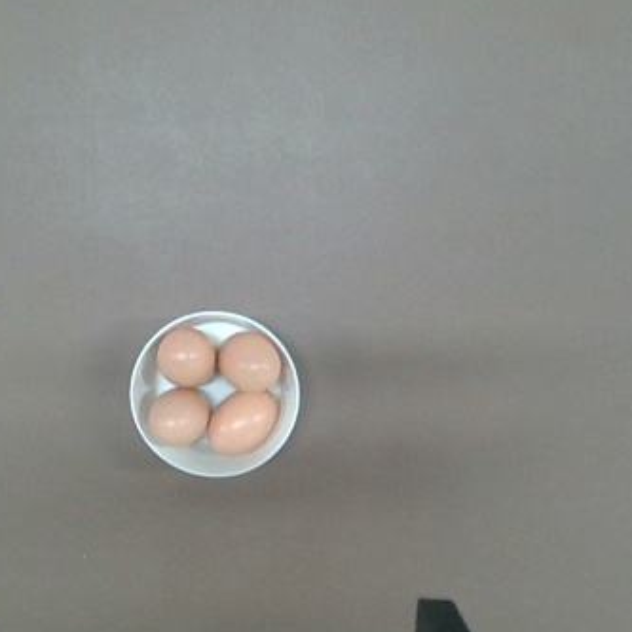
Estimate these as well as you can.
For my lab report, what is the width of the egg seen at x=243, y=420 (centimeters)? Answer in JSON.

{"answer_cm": 4.6}

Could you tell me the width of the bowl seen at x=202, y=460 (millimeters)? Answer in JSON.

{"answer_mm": 120}

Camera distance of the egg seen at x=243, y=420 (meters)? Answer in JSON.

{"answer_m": 0.501}

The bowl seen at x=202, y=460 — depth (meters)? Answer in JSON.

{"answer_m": 0.529}

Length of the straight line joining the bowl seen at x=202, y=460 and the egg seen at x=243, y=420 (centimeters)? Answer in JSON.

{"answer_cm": 5.2}

